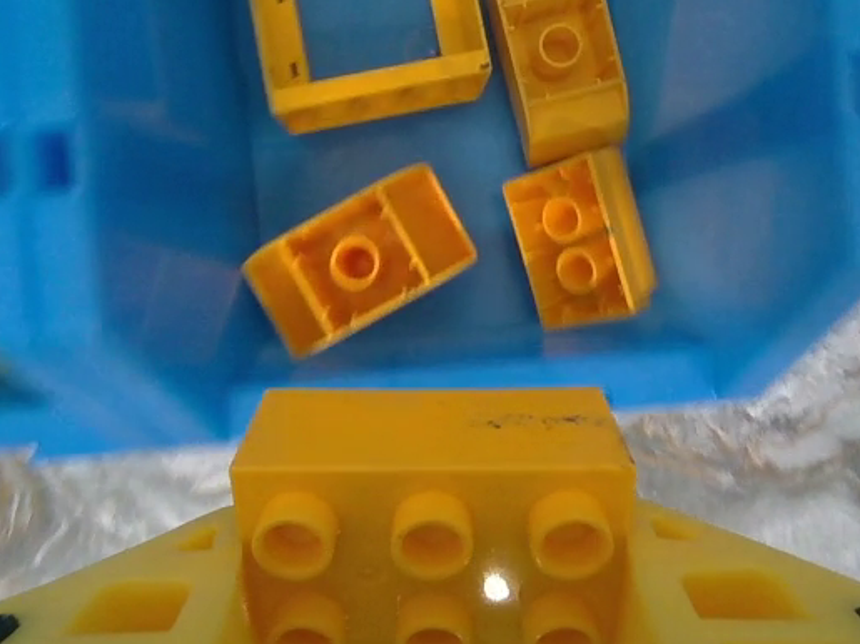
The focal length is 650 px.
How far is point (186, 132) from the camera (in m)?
0.160
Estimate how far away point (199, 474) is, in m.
0.226
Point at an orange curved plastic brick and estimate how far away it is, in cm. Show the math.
Position in the image: (383, 247)
Opposite edges: (268, 311), (452, 209)
Size in pixels = √((452 - 268)² + (311 - 209)²) = 210 px
Physical size ≈ 6.1 cm
Depth = focal length · physical size / size in pixels = 650 · 6.1 / 210 = 18.9 cm
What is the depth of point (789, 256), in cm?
13.6
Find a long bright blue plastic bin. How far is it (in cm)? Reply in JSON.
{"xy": [131, 164], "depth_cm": 12.8}
